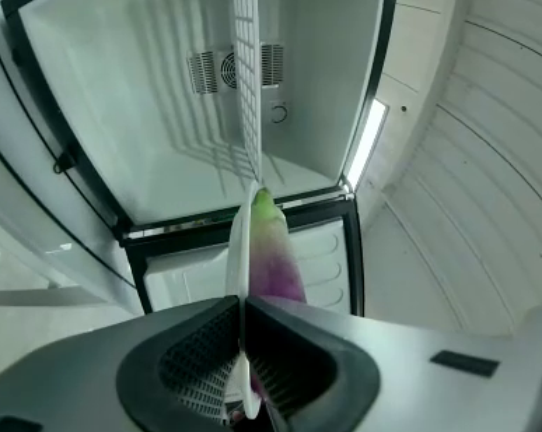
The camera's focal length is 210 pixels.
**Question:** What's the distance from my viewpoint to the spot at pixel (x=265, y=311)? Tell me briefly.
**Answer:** Approximately 97 millimeters.

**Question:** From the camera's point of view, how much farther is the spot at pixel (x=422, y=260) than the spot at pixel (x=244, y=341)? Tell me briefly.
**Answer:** Roughly 2049 millimeters farther from the camera.

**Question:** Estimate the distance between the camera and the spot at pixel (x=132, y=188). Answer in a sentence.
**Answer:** Its depth is about 355 millimeters.

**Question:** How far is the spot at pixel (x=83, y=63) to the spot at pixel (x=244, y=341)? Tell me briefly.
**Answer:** About 399 millimeters apart.

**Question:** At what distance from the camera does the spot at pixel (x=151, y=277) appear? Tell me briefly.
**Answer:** Looks like 311 millimeters.

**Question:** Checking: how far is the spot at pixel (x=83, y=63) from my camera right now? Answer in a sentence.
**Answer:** The camera is 189 millimeters from the spot at pixel (x=83, y=63).

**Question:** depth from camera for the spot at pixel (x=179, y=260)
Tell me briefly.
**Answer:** Maybe 339 millimeters.

